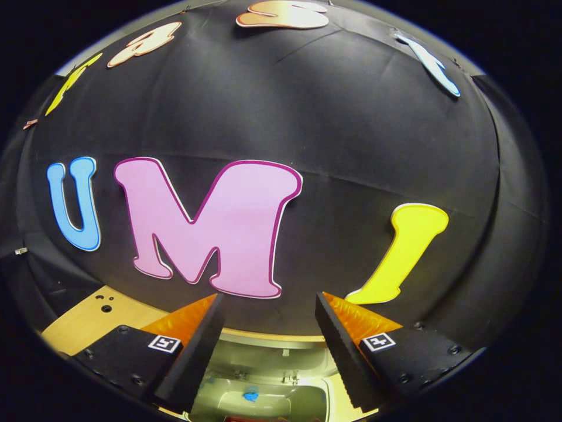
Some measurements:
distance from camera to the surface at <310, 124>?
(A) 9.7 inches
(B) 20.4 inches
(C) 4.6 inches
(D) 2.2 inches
A
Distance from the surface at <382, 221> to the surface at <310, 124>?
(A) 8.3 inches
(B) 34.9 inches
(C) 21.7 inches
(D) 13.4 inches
A
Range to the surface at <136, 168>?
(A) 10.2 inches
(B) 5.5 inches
A
